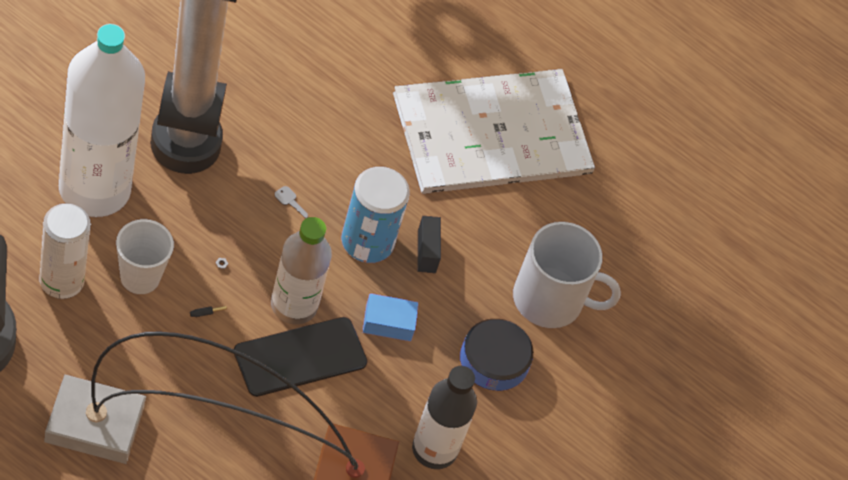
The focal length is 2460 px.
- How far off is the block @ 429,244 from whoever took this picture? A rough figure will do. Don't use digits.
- Ten feet
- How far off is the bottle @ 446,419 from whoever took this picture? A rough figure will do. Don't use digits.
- Nine feet
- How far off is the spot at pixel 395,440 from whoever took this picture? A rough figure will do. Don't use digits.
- Nine feet
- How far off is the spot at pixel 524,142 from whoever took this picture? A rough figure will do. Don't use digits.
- Ten feet
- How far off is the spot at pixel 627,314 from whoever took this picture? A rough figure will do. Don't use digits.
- Ten feet
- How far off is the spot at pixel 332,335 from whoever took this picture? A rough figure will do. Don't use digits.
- Ten feet
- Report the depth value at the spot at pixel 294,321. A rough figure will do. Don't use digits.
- Ten feet
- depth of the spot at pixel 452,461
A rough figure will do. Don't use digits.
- Nine feet
